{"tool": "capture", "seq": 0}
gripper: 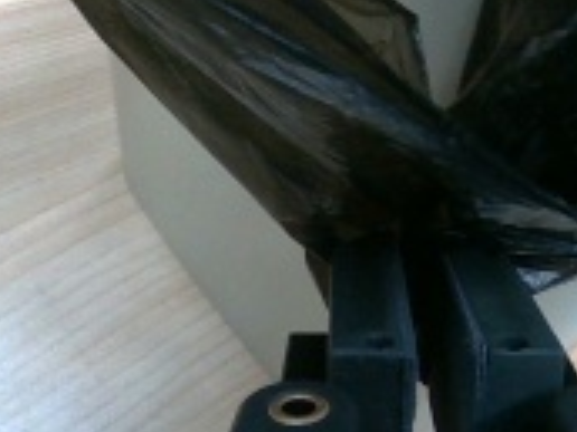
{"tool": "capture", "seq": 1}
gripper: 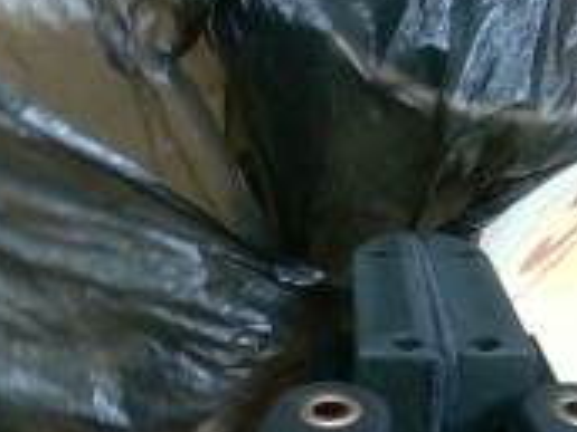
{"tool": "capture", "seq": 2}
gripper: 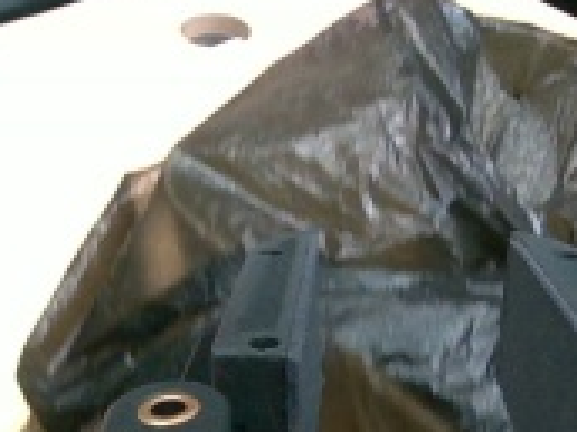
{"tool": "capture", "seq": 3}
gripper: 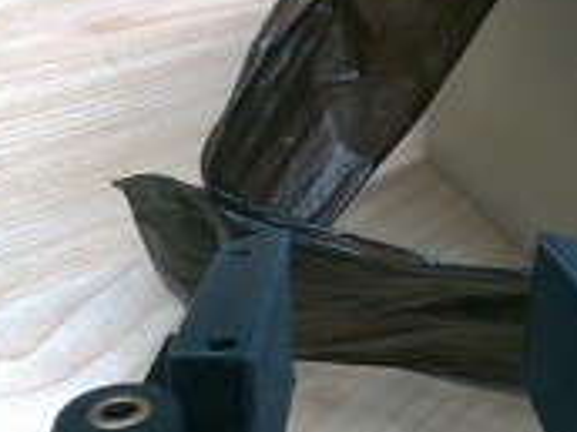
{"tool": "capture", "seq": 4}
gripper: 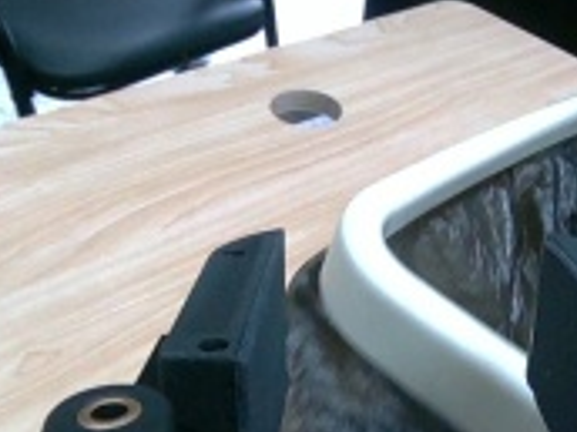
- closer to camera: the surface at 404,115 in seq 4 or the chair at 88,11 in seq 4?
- The surface at 404,115 in seq 4.
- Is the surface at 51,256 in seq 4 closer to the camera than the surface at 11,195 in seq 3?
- Nope.
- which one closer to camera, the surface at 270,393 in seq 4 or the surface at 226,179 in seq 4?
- The surface at 270,393 in seq 4.
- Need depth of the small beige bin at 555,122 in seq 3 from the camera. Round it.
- 0.18 m.
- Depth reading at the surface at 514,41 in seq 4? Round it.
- 0.63 m.
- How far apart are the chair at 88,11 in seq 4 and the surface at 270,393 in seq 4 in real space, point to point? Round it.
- 0.98 m.
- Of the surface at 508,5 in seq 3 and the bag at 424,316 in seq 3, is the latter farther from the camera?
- Nope.
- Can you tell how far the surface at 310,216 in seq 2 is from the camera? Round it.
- 0.17 m.
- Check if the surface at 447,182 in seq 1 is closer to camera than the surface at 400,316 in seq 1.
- Nope.
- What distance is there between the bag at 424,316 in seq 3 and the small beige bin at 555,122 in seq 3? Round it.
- 0.08 m.
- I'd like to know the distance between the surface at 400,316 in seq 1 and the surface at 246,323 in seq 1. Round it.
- 0.06 m.
